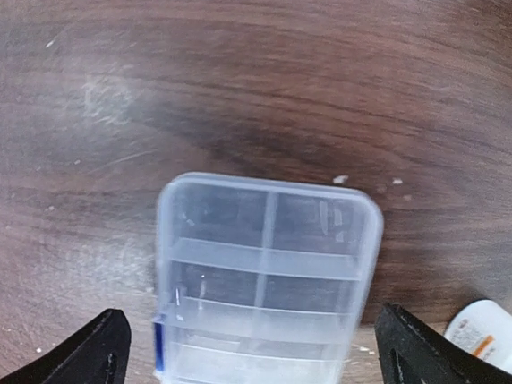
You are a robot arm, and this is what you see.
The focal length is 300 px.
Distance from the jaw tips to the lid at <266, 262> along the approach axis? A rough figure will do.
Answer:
2 cm
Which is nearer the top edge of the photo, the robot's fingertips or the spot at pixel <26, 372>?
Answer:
the robot's fingertips
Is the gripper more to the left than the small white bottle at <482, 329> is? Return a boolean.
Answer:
true
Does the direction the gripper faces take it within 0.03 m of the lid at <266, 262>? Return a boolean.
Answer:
true
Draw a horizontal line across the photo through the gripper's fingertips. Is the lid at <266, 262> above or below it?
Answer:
above
